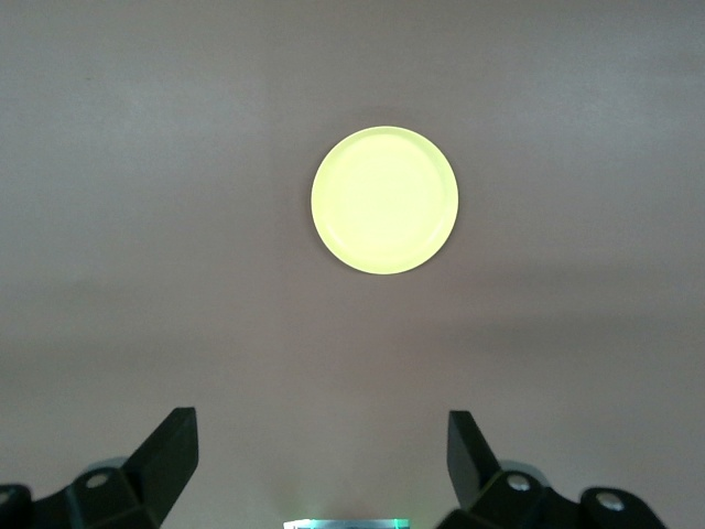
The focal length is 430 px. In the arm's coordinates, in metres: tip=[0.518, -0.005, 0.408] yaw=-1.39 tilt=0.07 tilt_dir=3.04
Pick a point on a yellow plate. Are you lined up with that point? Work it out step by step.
Yellow plate: at (384, 201)
Going straight down, the gripper lands at: (349, 255)
Gap right in the image ≈ 0.045 m
Gap up in the image ≈ 0.070 m
Image right, in the arm's axes = (cos(yaw), sin(yaw)) = (cos(-1.39), sin(-1.39)) = (0.180, -0.984)
Image up, in the arm's axes = (-sin(yaw), cos(yaw)) = (0.984, 0.180)
Move = gap right * image right + gap up * image up = 0.045 * (0.180, -0.984) + 0.070 * (0.984, 0.180) = (0.077, -0.032) m
New position = tip + move = (0.518, -0.005) + (0.077, -0.032) = (0.595, -0.037) m
Distance to move = sqrt(0.077^2 + (-0.032)^2) = 0.083 m
Lined up (within 0.02 m)? 0.083 >= 0.02, so no
